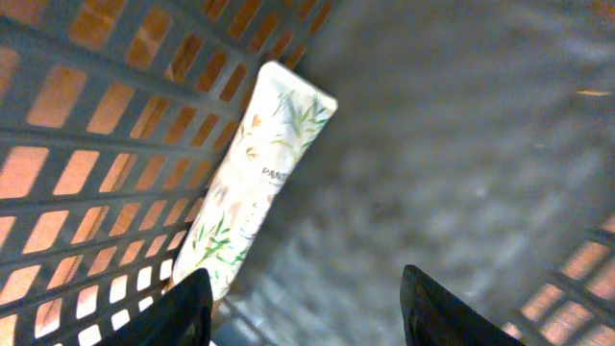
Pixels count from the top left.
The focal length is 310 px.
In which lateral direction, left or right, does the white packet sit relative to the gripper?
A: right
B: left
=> B
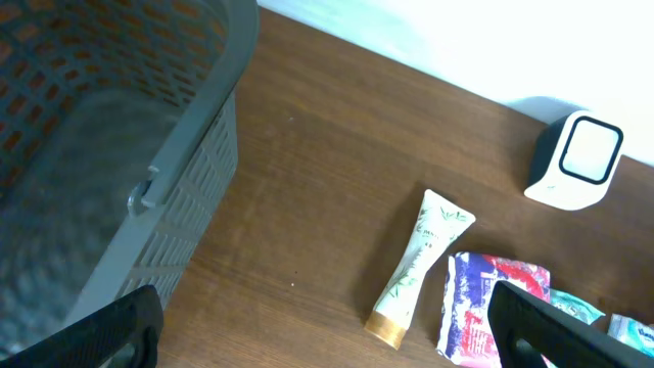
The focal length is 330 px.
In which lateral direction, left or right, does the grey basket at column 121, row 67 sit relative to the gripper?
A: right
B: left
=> B
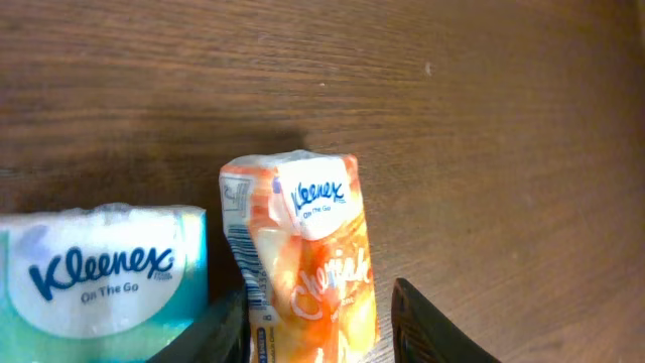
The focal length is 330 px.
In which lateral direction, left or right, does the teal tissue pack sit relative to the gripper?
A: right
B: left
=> B
